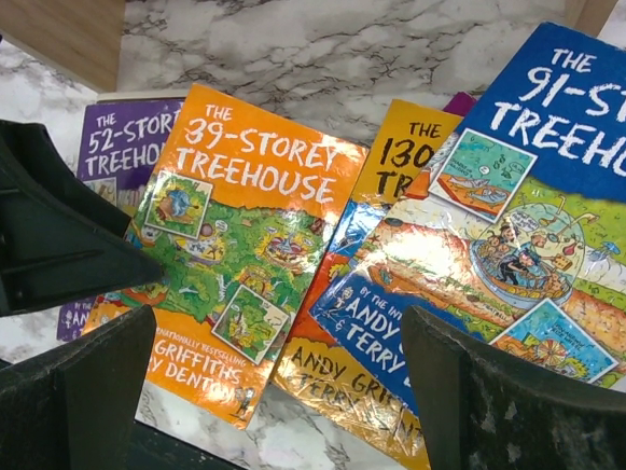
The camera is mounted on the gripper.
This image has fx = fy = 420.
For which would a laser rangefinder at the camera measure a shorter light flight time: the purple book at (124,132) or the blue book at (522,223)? the blue book
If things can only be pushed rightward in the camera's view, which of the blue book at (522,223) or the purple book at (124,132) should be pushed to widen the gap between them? the blue book
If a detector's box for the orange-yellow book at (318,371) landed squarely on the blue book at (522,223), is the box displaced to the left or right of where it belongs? right
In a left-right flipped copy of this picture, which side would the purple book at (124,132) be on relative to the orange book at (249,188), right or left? right
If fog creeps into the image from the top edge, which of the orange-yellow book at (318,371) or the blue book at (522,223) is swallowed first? the blue book
